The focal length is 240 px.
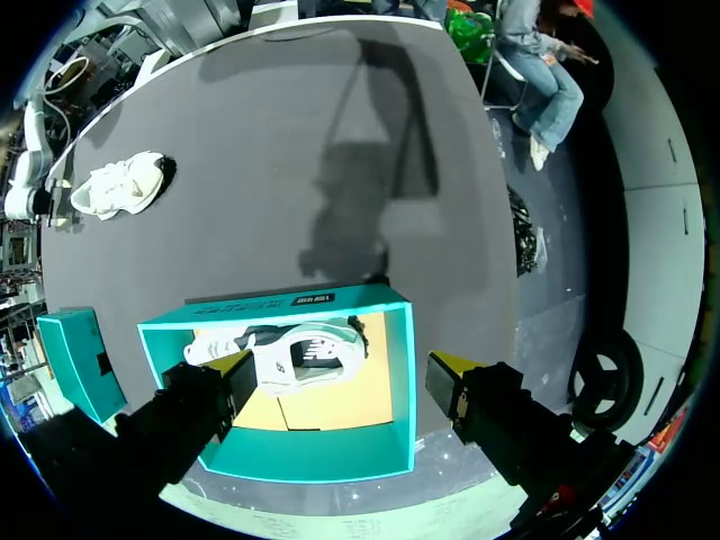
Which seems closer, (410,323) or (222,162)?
(410,323)

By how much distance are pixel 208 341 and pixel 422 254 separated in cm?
37.4

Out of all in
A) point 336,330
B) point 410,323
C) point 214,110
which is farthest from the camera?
point 214,110

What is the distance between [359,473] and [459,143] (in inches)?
23.78

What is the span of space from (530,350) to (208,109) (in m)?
2.053

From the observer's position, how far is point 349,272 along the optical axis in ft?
1.246

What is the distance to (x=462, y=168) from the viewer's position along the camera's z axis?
0.375m

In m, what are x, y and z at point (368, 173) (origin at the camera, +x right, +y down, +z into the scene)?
(0.026, -0.156, 0.368)

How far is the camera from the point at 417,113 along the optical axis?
361 millimetres

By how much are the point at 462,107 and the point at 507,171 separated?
3.734 feet

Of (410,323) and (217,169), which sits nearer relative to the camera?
(410,323)

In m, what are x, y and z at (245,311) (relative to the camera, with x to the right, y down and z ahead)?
(-0.137, 0.054, 0.283)

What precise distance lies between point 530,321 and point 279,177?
1692 millimetres

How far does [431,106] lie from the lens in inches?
14.22

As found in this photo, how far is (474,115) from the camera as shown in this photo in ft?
1.202

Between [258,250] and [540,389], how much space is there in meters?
2.257

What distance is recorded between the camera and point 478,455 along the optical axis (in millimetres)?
1310

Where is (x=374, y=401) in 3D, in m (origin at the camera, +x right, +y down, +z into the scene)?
(0.041, 0.246, 0.396)

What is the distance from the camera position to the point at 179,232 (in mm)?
356

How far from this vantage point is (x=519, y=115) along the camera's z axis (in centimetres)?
109.6

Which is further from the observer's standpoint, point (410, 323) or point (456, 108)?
point (456, 108)

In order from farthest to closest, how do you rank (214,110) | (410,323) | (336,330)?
(214,110)
(336,330)
(410,323)

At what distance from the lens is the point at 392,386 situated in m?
0.377
